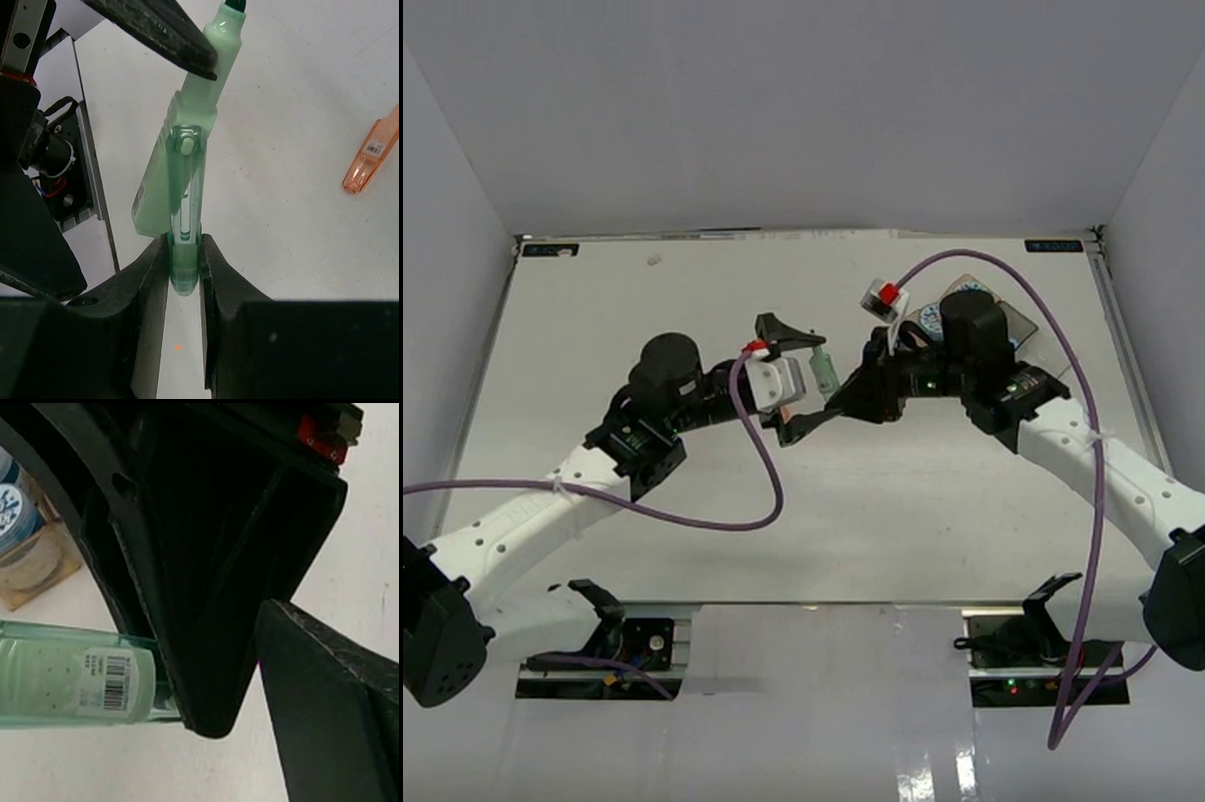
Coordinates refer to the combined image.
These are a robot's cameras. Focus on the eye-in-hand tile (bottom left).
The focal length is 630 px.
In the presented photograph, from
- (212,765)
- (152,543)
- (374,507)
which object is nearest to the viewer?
(152,543)

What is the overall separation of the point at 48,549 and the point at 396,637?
0.858 feet

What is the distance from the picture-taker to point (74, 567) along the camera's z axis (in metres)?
0.52

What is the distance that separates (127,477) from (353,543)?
1.135ft

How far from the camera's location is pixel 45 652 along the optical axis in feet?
0.49

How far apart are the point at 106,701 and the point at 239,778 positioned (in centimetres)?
27.0

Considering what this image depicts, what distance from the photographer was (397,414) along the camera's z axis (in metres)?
0.51

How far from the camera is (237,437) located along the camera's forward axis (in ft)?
0.51

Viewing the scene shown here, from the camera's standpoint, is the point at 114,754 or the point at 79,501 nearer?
the point at 79,501

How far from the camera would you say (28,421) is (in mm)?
162

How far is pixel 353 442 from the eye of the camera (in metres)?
0.17

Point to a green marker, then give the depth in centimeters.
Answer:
(53, 677), 14.9 centimeters

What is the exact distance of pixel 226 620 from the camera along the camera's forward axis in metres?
0.18

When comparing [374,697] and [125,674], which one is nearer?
[374,697]

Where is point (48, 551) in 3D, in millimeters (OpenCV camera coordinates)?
(-121, -41, 494)

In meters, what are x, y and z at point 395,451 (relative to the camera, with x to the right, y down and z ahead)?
(0.148, -0.116, 0.496)

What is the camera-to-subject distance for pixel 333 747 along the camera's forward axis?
0.353 feet

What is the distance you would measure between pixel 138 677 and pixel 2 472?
0.42 meters
